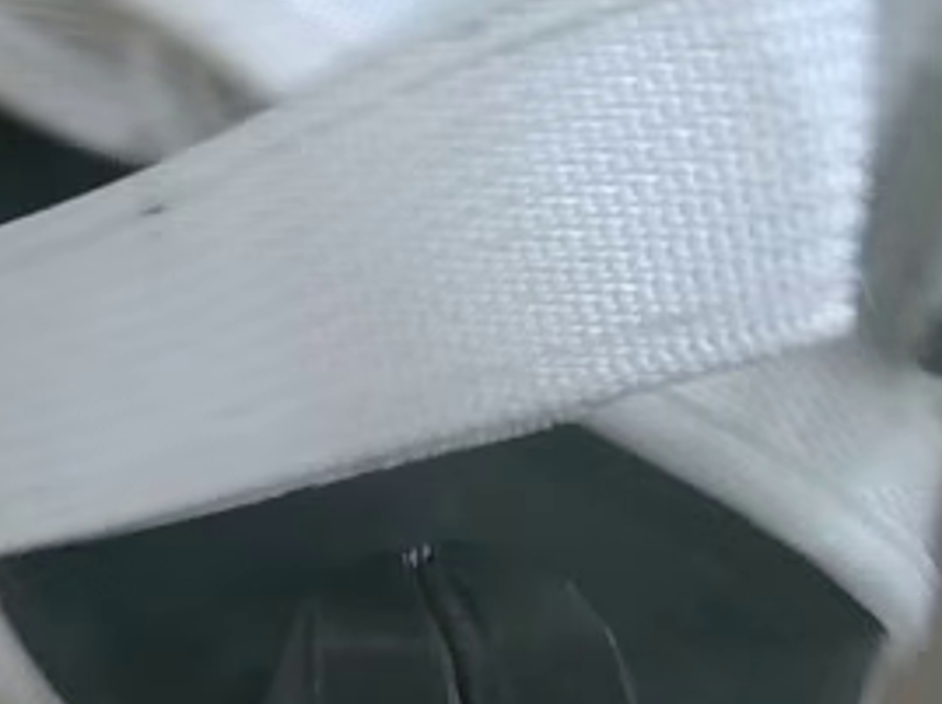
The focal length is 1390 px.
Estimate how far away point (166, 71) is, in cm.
10.8
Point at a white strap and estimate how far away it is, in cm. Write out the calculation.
Pixel: (593, 197)
Edges: (248, 123), (355, 471)
Apparent size = sqrt((355 - 248)^2 + (471 - 123)^2) = 364 px
Actual size ≈ 2.5 cm
Depth = focal length * actual size / apparent size = 1390 * 2.5 / 364 = 9.5 cm
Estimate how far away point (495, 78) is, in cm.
8.8
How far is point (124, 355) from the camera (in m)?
0.098
